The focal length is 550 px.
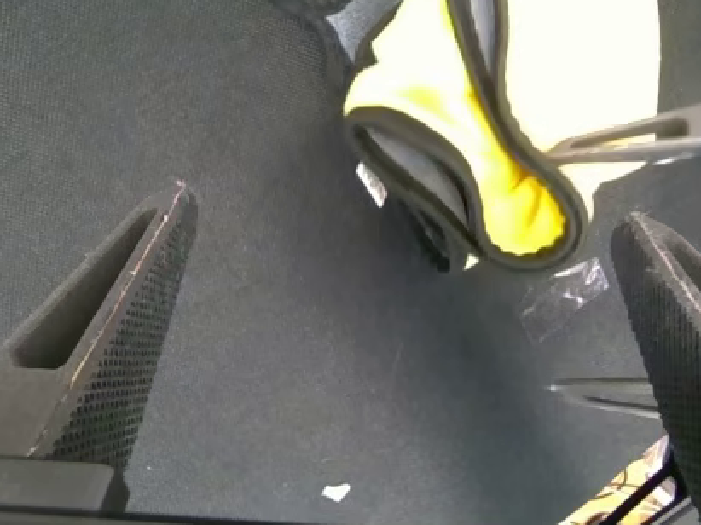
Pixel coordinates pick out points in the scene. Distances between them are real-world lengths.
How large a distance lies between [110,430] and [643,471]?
39.9 cm

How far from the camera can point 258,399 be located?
0.294 meters

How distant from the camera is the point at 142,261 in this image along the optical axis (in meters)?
0.097

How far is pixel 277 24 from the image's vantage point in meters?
0.254

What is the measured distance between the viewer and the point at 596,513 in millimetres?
378

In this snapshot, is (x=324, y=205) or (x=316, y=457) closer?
(x=324, y=205)

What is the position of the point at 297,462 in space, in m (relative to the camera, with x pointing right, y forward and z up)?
(-0.030, 0.308, -0.113)

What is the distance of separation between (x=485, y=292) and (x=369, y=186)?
93mm

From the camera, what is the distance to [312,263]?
0.932ft

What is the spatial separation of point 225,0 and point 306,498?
26.4 cm

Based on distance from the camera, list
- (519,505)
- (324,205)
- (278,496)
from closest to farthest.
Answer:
1. (324,205)
2. (278,496)
3. (519,505)

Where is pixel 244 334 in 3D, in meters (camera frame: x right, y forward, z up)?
(-0.054, 0.283, -0.037)

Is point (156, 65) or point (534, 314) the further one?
point (534, 314)

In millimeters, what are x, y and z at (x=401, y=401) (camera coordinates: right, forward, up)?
(29, 317, -80)

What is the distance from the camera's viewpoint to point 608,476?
373 millimetres

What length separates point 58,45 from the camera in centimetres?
23.3

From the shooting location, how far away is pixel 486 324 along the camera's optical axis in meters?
0.320

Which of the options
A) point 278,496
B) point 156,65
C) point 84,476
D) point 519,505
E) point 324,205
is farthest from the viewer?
point 519,505

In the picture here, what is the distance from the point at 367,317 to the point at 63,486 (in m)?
0.241

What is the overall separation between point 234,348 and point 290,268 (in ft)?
0.167

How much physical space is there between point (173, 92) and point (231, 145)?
3.4 centimetres

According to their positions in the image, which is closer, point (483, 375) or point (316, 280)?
point (316, 280)

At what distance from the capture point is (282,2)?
25.2 centimetres
